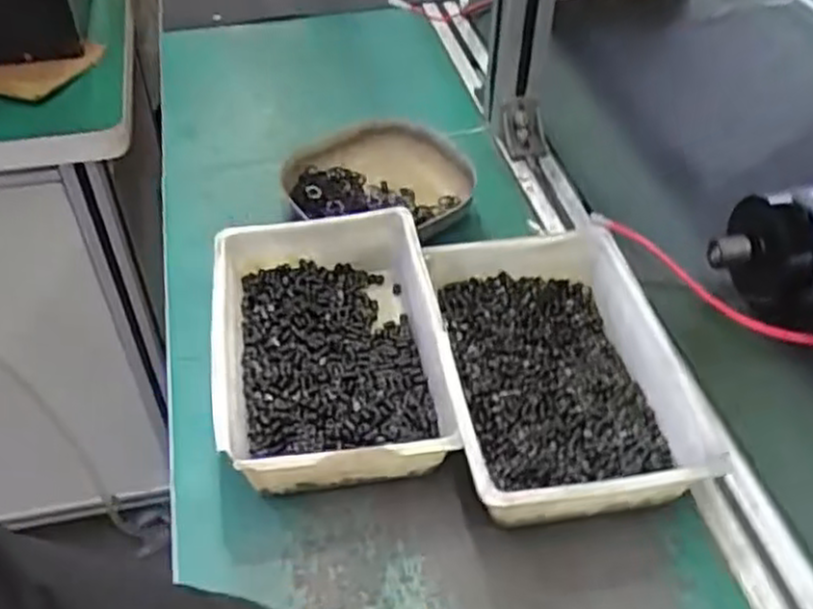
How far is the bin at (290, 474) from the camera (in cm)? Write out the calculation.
Edges: (337, 216), (337, 485)
Physical size ≈ 17.6 cm
Apparent size = 485 − 216 = 269 px
Focal length ≈ 770 px
Depth = focal length × physical size / apparent size = 770 × 17.6 / 269 = 50.4 cm
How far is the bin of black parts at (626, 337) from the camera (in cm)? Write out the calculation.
Edges: (535, 236), (605, 513)
Physical size ≈ 18.1 cm
Apparent size = √((605 − 535)² + (513 − 236)²) = 286 px
Depth = focal length × physical size / apparent size = 770 × 18.1 / 286 = 48.7 cm
